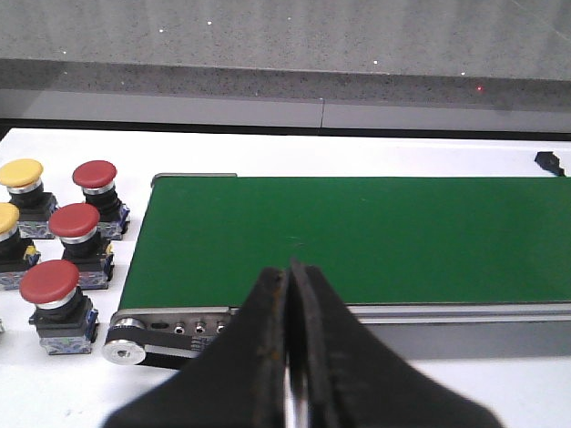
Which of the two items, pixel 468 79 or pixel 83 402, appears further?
pixel 468 79

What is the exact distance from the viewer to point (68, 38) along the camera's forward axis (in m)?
0.58

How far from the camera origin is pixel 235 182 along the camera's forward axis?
1.365 ft

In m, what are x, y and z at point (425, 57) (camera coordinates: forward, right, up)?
(0.588, 0.186, 0.208)

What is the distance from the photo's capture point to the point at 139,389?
339 mm

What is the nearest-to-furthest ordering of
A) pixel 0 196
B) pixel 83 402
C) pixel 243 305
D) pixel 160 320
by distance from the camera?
pixel 243 305, pixel 160 320, pixel 83 402, pixel 0 196

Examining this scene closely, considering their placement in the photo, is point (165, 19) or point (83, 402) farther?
point (165, 19)

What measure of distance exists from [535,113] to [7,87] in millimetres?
687

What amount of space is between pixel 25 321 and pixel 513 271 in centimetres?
39.4

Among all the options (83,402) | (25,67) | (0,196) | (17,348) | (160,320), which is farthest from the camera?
(25,67)

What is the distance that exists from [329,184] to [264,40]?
29.0 centimetres

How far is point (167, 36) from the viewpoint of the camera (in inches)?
23.70

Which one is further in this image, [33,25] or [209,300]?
[33,25]

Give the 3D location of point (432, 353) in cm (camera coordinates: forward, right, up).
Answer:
(37.1, 11.9, -11.3)

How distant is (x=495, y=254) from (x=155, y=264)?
0.27m

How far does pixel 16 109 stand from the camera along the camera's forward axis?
0.58m

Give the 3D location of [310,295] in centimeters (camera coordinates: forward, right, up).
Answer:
(9.9, 0.5, -1.8)

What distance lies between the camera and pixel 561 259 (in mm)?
360

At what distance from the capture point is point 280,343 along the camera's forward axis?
8.2 cm

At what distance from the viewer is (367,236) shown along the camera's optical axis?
370 mm

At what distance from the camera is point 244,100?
0.57 meters

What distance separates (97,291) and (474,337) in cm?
32.8

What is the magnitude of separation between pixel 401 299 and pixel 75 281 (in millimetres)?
232
